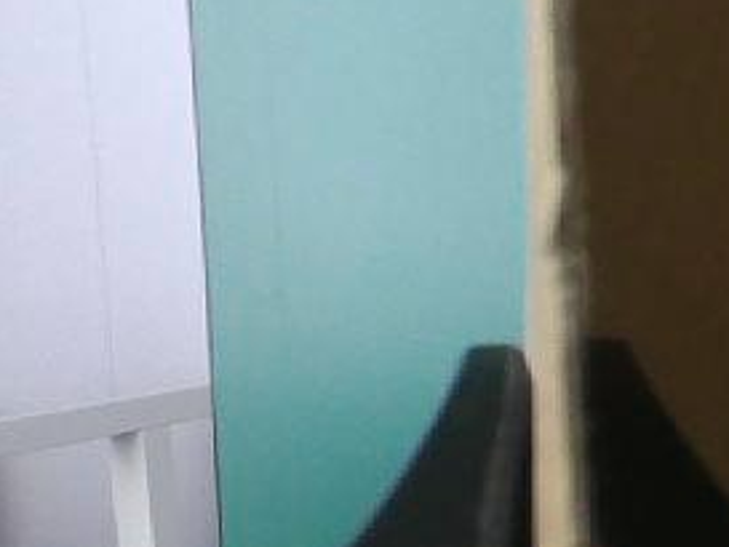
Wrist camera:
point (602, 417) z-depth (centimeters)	10
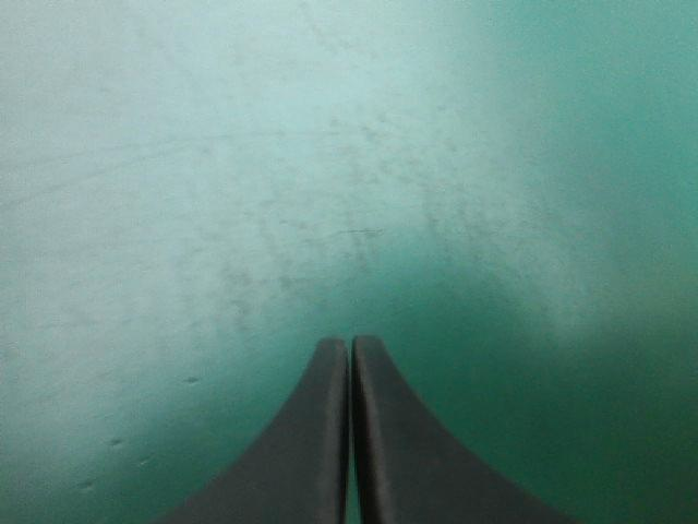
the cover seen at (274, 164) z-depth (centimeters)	24
